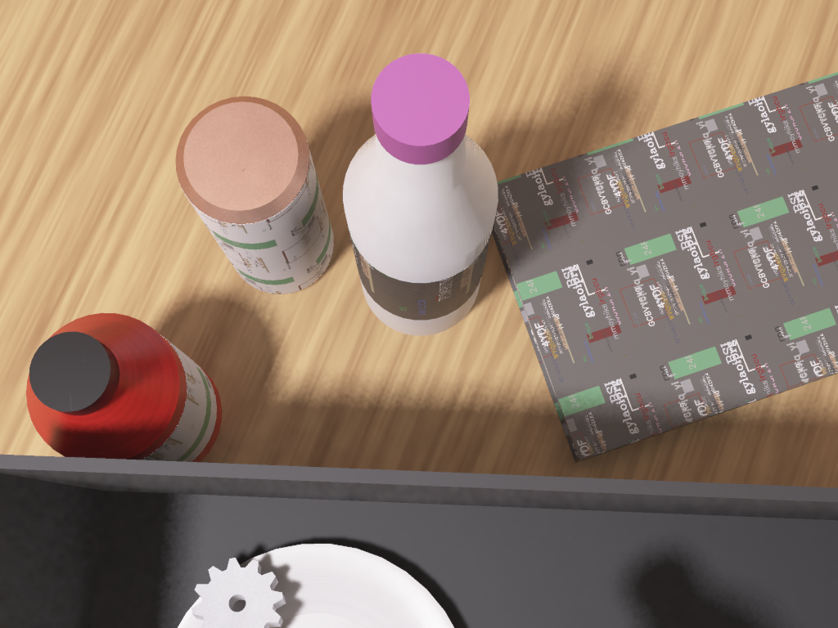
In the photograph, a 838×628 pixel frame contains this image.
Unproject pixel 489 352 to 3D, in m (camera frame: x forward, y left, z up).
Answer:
(0.557, -0.035, -0.019)

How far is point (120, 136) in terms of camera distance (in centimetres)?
58.0

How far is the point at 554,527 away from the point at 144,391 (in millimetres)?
212

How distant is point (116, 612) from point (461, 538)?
0.549 feet

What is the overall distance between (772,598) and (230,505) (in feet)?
0.86

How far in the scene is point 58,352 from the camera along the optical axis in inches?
16.23

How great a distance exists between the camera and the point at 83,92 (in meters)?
0.58

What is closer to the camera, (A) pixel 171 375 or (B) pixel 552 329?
(A) pixel 171 375

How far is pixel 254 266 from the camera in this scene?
1.651ft

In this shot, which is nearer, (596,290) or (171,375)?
(171,375)

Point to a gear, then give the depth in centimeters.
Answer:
(236, 590), 50.0 centimeters

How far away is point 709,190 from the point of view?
55.5 cm

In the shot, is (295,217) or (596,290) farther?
(596,290)

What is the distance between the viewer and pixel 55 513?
18.52 inches

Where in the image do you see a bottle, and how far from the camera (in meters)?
(121,393), 0.428 meters

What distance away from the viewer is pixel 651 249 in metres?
0.55

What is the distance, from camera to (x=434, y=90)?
0.34m

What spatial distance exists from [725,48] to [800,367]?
176mm

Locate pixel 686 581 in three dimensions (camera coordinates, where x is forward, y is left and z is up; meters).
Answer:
(0.531, -0.127, -0.128)
